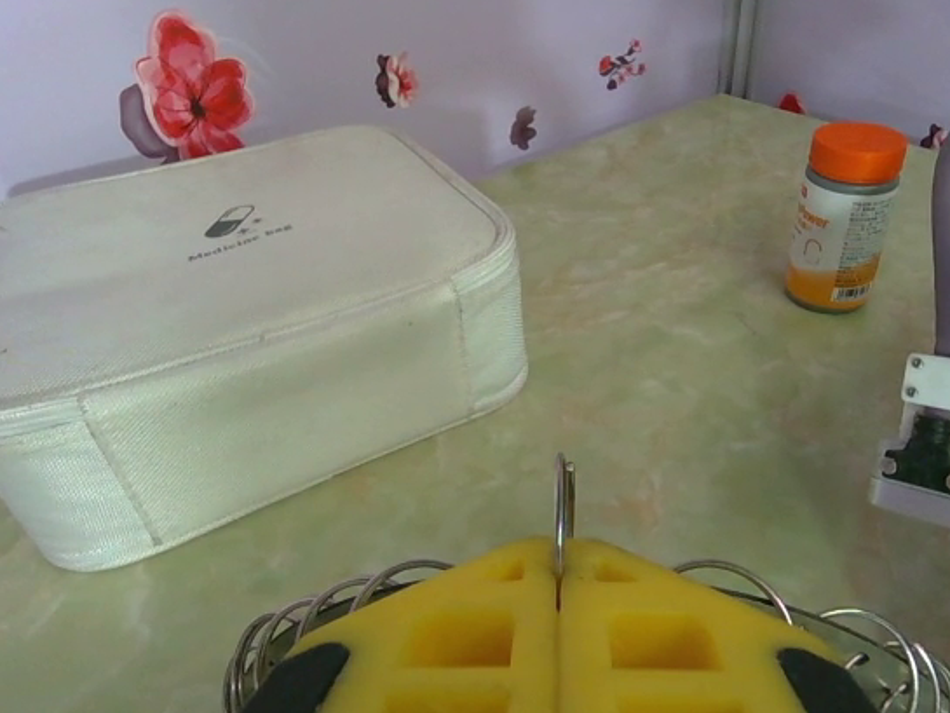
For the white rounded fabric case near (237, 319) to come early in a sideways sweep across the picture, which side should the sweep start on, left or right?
Left.
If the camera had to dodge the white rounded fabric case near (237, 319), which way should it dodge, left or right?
Right.
